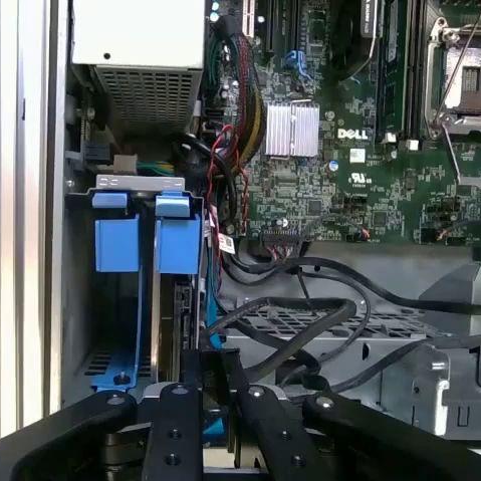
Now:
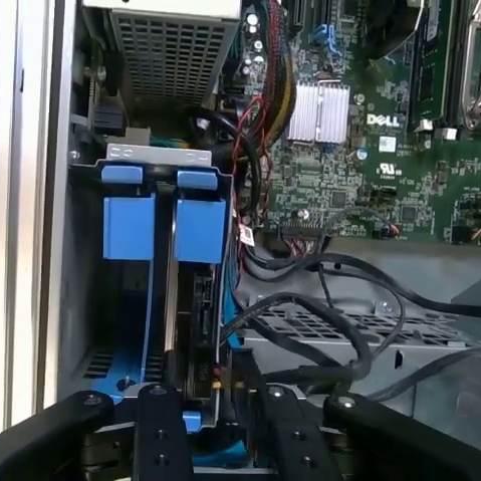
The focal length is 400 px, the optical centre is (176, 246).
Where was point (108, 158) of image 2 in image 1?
[98, 187]
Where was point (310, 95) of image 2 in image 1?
[284, 114]
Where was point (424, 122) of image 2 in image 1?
[388, 135]
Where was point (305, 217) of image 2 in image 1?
[284, 225]
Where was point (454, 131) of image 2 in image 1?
[416, 142]
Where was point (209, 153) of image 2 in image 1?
[182, 179]
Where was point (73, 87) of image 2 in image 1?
[67, 128]
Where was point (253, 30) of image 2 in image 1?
[229, 59]
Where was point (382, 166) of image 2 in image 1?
[353, 175]
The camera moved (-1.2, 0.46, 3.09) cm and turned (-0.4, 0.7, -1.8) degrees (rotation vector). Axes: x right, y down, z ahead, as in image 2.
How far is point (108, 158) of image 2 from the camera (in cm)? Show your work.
Same point in image 1: (98, 187)
Lens distortion: small
Without the rotation = (98, 187) rotated by (0.4, -0.7, 1.8) degrees = (95, 181)
Disparity in y = 181 − 158 = 23 px
Pixels from centre = 181 − 246 = -65 px
Depth = (focal length × move down − pixels from centre × move ahead) / disparity = (400 × 0.46 − (-65) × 3.09) / 23 = (184 − (-200.85)) / 23 = 384.85 / 23 = 16.7 cm
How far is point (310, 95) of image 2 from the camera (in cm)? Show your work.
Same point in image 1: (284, 114)
Lens distortion: small
Without the rotation = (284, 114) rotated by (0.4, -0.7, 1.8) degrees = (283, 115)
Disparity in x = 283 − 310 = -27 px
Pixels from centre = 283 − 176 = 107 px
Depth = (focal length × move right − pixels from centre × move ahead) / disparity = (400 × (-1.2) − 107 × 3.09) / (-27) = (-480 − 330.63) / (-27) = -810.63 / (-27) = 30.0 cm
